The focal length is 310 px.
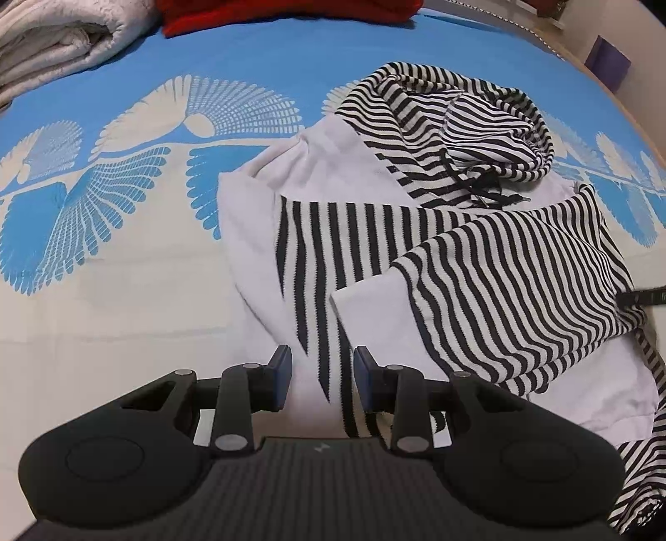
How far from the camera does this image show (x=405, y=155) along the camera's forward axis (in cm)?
28.5

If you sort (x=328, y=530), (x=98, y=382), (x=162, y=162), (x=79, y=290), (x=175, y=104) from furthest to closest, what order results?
(x=175, y=104) → (x=162, y=162) → (x=79, y=290) → (x=98, y=382) → (x=328, y=530)

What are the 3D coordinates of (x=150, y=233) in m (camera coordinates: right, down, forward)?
(-0.154, -0.040, 0.243)

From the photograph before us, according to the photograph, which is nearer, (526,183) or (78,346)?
(78,346)

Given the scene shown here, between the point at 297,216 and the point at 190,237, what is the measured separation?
0.093m

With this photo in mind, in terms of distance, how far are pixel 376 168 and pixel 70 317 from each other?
314 mm

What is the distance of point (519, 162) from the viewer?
285 millimetres

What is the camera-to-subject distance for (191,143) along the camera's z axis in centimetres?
29.3

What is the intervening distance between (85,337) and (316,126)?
0.288 metres

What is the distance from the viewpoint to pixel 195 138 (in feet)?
0.971

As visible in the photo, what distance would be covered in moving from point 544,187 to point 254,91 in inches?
15.64

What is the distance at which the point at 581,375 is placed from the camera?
215mm

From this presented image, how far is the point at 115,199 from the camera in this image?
25.4 cm

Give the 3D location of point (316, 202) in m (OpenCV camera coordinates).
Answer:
(-0.007, -0.065, 0.260)

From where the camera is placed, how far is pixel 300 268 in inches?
9.07

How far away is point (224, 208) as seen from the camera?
0.765ft

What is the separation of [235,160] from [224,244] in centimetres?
10.9

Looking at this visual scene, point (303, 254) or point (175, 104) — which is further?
point (175, 104)

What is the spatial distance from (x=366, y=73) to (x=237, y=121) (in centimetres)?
22.2

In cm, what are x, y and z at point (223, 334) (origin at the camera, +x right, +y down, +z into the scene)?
(-7.3, 4.1, 21.6)

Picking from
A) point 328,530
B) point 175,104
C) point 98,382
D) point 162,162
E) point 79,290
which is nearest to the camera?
point 328,530

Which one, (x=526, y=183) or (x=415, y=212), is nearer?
(x=415, y=212)

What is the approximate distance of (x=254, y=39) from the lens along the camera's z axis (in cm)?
42.2
